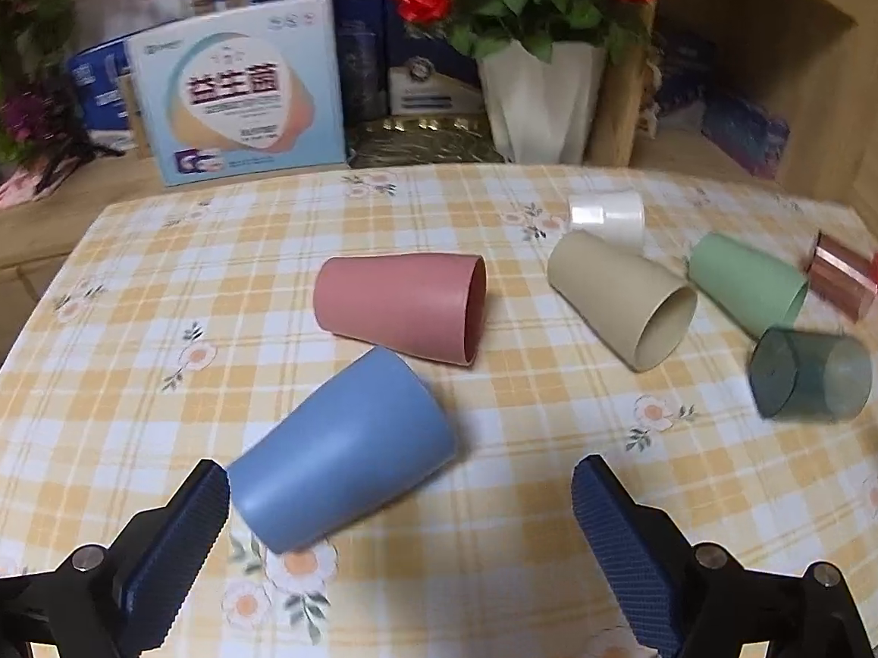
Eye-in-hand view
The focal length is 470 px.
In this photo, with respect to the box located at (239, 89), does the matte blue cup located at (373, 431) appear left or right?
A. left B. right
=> B
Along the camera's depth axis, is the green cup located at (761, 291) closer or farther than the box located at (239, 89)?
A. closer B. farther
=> A
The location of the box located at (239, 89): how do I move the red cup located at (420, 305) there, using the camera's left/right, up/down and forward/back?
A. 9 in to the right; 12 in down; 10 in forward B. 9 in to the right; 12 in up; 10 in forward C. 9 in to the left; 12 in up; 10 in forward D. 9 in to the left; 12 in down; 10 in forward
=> C
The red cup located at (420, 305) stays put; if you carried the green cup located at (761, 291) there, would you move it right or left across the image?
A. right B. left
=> B
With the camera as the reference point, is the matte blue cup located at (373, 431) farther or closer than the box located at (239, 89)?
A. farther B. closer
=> B
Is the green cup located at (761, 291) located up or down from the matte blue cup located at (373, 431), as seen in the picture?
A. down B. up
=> B
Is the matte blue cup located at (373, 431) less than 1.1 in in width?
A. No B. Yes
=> A
